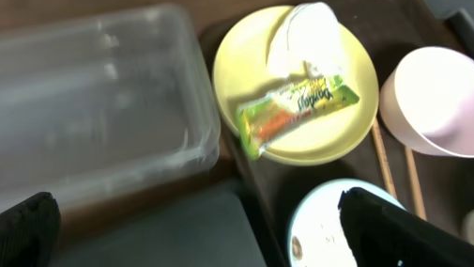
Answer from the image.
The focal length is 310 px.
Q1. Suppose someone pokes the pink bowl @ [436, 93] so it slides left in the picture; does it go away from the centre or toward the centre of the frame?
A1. toward the centre

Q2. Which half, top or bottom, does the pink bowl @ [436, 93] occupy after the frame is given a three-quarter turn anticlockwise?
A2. bottom

